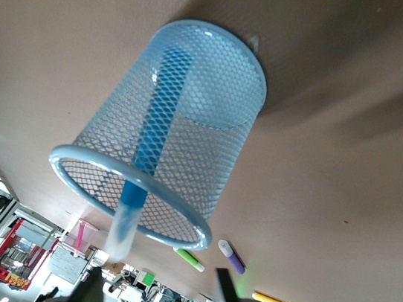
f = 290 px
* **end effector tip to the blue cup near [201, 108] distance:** 9.8 cm
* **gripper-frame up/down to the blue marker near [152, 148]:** 7.6 cm up
